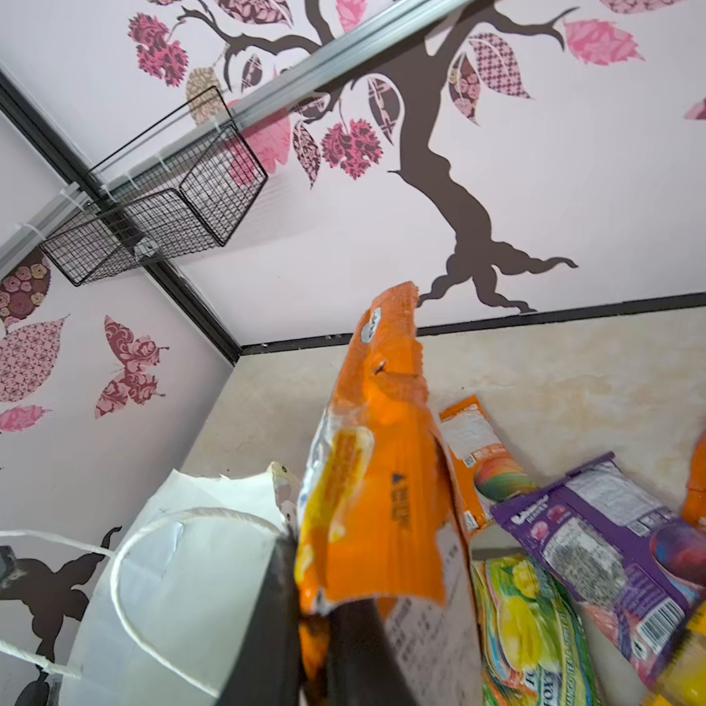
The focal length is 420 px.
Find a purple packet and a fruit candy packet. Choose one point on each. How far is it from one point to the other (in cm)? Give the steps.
Purple packet: at (639, 567), depth ≈ 33.8 cm
Fruit candy packet: at (490, 477), depth ≈ 45.7 cm
Offset in the image plane ≈ 7.4 cm
Depth offset = 45.7 − 33.8 = 11.9 cm
Distance = √(offset in the image plane² + depth offset²) = √(7.4² + 11.9²) = 14.0 cm
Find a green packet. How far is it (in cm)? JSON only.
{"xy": [539, 674], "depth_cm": 34.1}
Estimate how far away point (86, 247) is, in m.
0.753
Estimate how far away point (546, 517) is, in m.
0.403
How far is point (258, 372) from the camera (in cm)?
87.8
